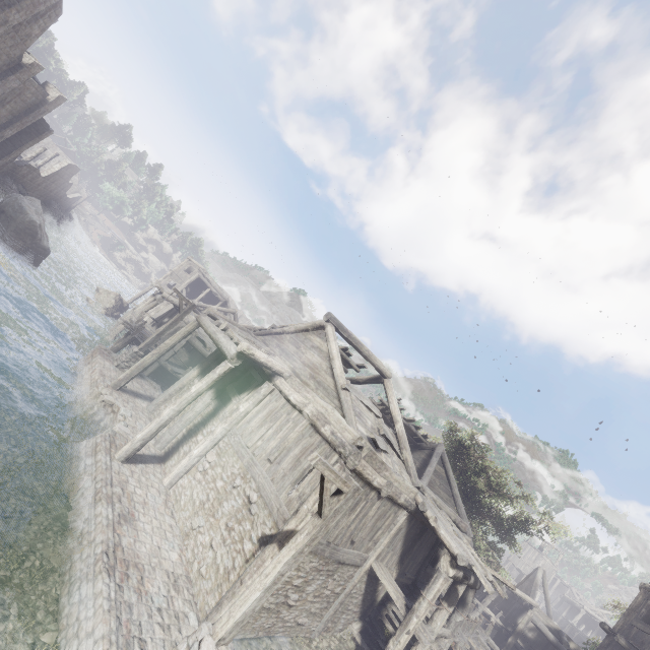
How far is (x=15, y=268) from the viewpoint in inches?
835

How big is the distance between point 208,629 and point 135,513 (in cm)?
465

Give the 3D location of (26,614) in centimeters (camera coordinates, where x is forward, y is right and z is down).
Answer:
(612, -562, 546)

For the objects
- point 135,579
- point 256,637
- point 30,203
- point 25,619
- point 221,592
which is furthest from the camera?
point 30,203

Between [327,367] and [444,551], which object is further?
[444,551]

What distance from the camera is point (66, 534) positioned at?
8164 mm

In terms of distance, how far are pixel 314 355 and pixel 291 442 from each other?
137 inches

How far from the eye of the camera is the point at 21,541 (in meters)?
7.18

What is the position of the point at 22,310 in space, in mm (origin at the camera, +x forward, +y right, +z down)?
(16578, -15412, -751)

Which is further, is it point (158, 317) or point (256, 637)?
point (158, 317)

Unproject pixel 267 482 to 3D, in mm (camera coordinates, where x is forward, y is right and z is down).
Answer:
(9852, -1739, 4787)

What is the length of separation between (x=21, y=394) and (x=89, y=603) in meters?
8.28

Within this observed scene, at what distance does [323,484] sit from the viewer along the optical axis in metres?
6.04

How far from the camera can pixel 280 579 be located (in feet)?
19.8

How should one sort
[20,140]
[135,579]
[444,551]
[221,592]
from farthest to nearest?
[20,140] → [444,551] → [221,592] → [135,579]

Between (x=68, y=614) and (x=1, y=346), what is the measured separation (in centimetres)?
1100

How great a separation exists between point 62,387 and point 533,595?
37476mm

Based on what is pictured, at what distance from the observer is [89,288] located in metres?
34.3

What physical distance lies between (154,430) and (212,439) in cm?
204

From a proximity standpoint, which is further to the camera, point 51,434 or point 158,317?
point 158,317

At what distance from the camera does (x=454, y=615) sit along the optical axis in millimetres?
13125

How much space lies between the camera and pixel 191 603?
8242 mm

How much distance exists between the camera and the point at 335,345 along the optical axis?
1233cm
